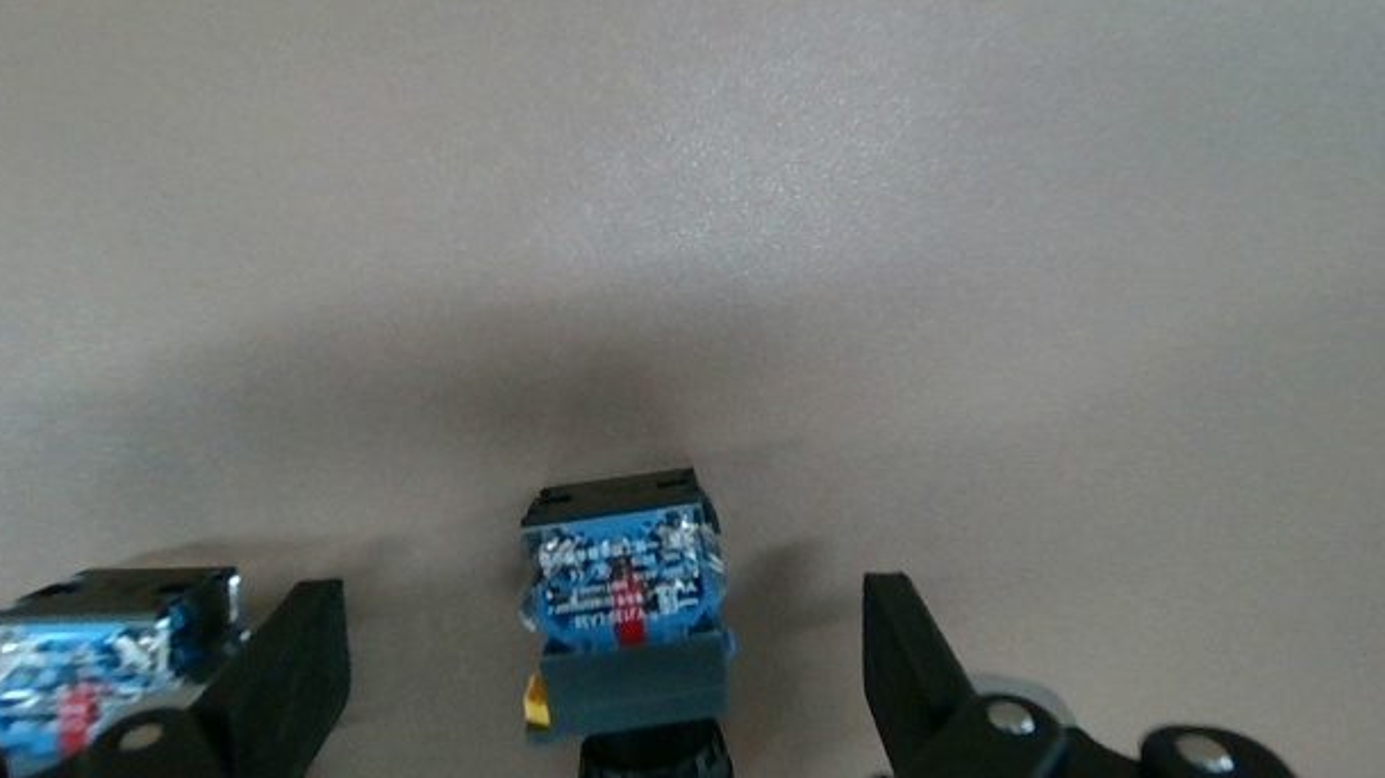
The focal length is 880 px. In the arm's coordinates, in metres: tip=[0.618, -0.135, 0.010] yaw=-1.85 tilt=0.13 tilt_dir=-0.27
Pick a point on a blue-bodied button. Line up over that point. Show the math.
Blue-bodied button: pixel (626, 601)
Spot straight below the gripper: (604, 592)
Error right in the picture ~ 0.004 m
Error up in the picture ~ -0.001 m
Picture right, in the arm's axes = (cos(yaw), sin(yaw)) = (cos(-1.85), sin(-1.85)) = (-0.276, -0.961)
Picture up, in the arm's axes = (-sin(yaw), cos(yaw)) = (0.961, -0.276)
Move = error right * picture right + error up * picture up = 0.004 * (-0.276, -0.961) + (-0.001) * (0.961, -0.276) = (-0.002, -0.004) m
Goal = tip + move = (0.618, -0.135) + (-0.002, -0.004) = (0.616, -0.139) m
Length of the move = sqrt((-0.002)**2 + (-0.004)**2) = 0.004 m
Already lined up (within 0.02 m)? 0.004 < 0.02, so yes
